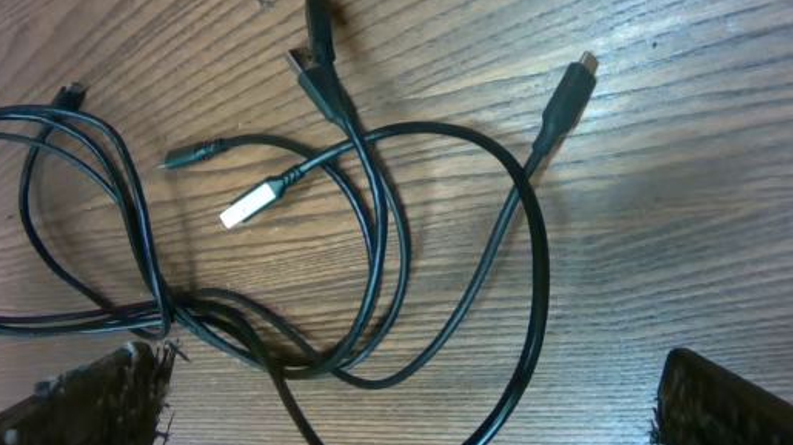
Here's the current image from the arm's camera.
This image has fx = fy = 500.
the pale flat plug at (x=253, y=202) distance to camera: 24.6 cm
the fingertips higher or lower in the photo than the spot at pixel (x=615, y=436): higher
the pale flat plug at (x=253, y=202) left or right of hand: left
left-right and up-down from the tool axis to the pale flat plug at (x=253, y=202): left: 8.3 cm, then down: 3.8 cm
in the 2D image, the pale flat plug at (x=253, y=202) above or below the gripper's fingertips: above
